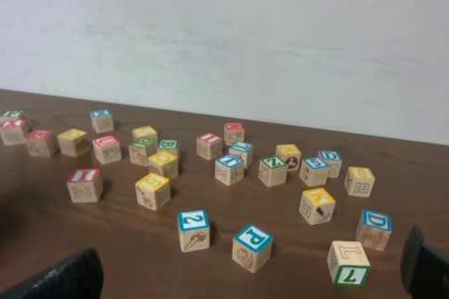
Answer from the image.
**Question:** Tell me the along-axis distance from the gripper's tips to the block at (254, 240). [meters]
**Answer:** 0.164 m.

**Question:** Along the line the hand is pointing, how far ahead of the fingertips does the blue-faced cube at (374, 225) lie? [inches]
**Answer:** 7.8 in.

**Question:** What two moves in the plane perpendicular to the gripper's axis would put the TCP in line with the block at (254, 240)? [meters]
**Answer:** Right by 0.003 m; down by 0.118 m.

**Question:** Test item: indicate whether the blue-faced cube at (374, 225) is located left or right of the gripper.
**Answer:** Right.

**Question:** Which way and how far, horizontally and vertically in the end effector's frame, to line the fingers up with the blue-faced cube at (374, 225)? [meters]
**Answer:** Right by 0.135 m; down by 0.125 m.

